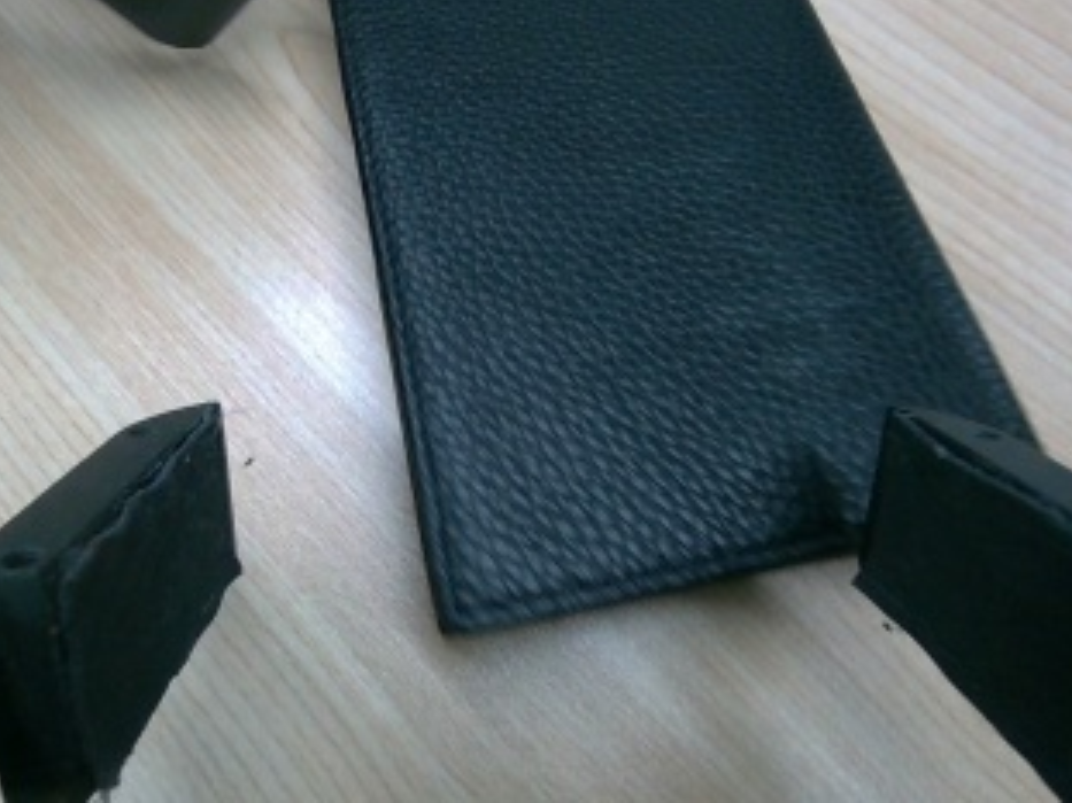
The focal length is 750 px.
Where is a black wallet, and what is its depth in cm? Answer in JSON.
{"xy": [673, 298], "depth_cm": 12.8}
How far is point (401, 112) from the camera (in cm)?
14.1
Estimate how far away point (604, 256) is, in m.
0.131
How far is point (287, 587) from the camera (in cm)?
11.3
